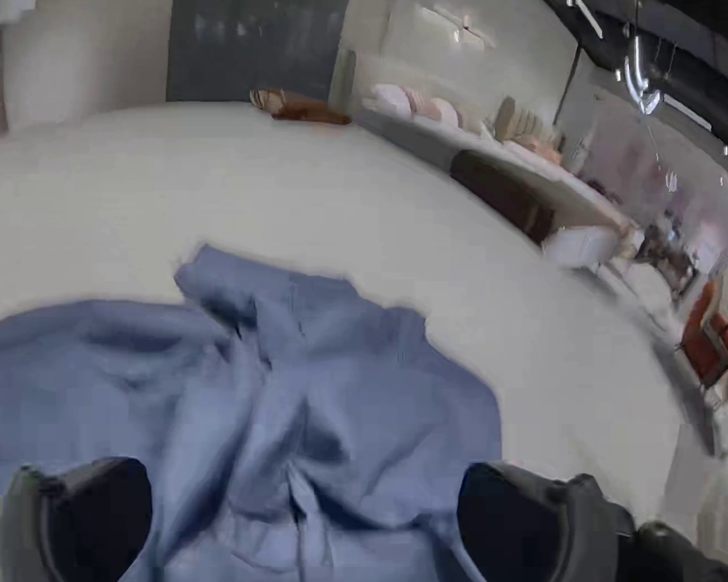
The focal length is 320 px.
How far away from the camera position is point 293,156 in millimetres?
592

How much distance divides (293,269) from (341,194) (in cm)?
23.1

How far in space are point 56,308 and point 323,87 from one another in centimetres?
309.2

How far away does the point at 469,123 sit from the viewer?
3.407 m

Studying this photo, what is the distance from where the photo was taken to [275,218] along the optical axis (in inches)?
14.58

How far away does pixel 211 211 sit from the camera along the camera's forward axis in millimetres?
346

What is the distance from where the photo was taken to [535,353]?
325mm

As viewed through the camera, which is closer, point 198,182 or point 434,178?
point 198,182

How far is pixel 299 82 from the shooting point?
2.446 m

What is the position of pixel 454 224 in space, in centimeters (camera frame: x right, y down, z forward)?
(15.7, -11.4, 53.5)

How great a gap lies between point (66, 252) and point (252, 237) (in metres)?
0.205

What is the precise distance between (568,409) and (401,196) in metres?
0.432

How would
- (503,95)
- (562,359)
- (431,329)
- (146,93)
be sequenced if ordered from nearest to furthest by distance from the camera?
(431,329) → (562,359) → (146,93) → (503,95)

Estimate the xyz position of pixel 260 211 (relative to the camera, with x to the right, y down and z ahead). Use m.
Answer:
(-0.126, -0.101, 0.375)

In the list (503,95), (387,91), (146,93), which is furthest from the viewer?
(503,95)

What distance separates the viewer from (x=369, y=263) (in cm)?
35.0

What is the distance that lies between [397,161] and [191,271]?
2.229 feet

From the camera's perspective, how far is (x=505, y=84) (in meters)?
3.530

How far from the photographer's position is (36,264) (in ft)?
0.647

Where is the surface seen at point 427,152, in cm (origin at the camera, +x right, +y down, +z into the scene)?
(41.7, -86.2, 187.7)

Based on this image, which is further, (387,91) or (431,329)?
(387,91)

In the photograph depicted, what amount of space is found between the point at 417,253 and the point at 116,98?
265.5 centimetres

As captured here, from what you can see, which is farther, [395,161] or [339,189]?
[395,161]
